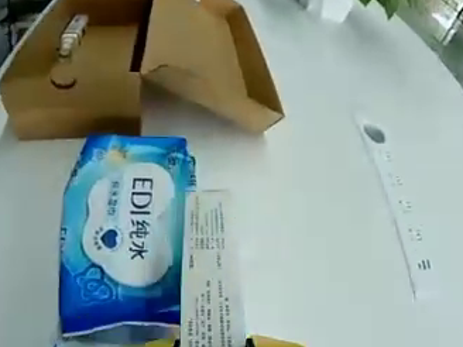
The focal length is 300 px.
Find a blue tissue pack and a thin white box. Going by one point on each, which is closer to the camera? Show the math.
Blue tissue pack: pixel (126, 232), depth ≈ 23.0 cm
Thin white box: pixel (212, 292), depth ≈ 12.7 cm
Comparison: 12.7 < 23.0
Closer: thin white box
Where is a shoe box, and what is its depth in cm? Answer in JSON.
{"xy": [131, 52], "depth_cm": 40.2}
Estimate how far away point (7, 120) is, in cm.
31.1
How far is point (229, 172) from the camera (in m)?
0.32
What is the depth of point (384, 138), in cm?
40.3
